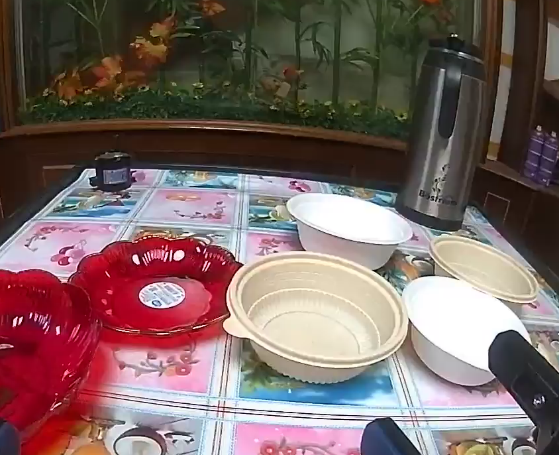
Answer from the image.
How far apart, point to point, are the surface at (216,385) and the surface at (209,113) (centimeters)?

~124.6 centimeters

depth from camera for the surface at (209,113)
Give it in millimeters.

~1390 millimeters

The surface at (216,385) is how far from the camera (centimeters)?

~27.3 centimeters

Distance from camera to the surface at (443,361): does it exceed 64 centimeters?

No

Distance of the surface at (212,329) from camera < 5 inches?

No

